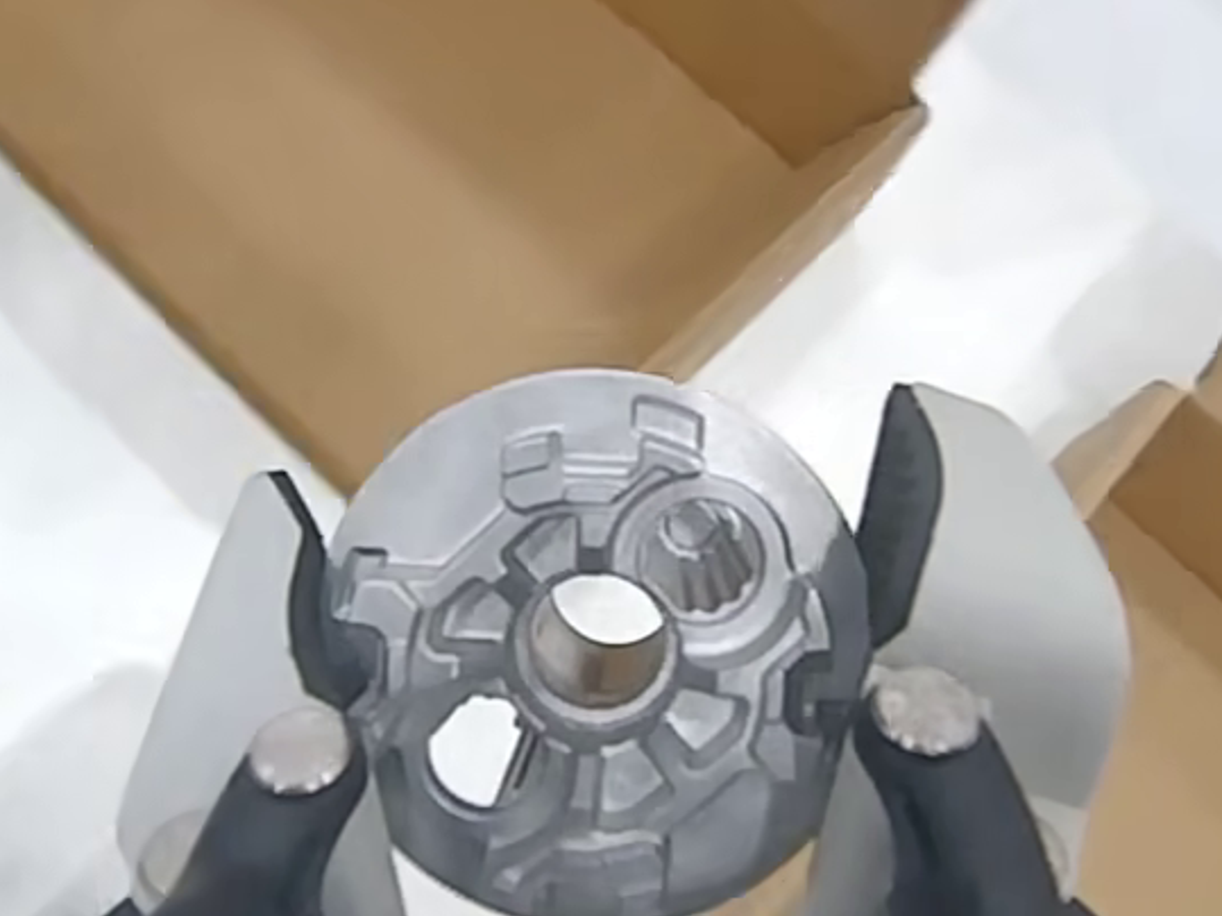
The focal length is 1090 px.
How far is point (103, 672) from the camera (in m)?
0.331
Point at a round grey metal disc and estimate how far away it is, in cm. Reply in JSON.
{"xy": [597, 649], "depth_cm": 10.2}
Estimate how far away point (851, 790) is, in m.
0.087
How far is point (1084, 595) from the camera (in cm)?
9.6
